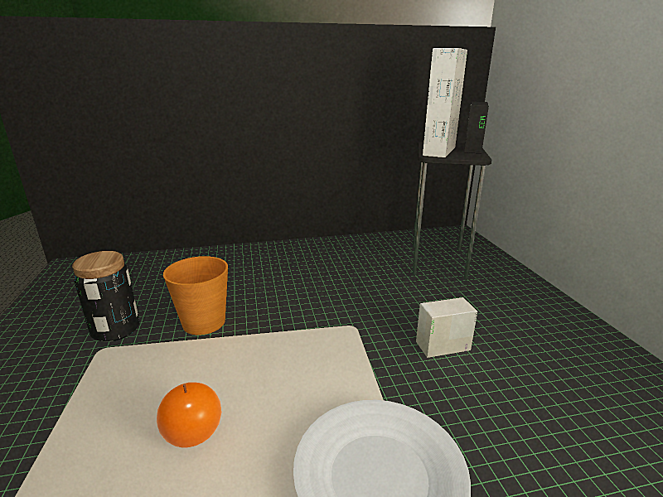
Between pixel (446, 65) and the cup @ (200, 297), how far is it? 20.1 inches
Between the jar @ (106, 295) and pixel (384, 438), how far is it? 16.2 inches
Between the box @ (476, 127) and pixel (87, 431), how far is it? 28.0 inches
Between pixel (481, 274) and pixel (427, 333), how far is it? 11.4 inches
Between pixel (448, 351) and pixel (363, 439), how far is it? 7.7 inches
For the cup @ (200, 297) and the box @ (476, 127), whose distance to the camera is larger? the box
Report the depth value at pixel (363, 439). 17.3 inches
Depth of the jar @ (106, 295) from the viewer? 22.3 inches
